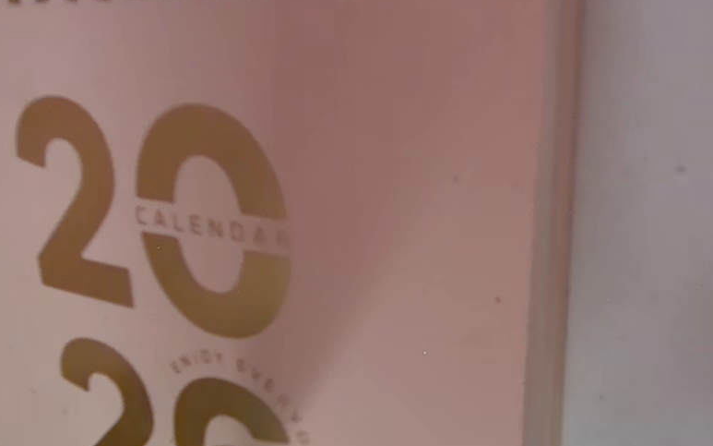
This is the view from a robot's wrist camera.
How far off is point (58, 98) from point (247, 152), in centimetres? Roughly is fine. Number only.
5
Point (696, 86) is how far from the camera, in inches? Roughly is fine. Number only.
3
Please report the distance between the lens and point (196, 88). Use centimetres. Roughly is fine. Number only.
11
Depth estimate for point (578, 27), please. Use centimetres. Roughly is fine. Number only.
8
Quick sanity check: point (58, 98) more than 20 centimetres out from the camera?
No.
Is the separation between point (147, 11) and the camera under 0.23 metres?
Yes.
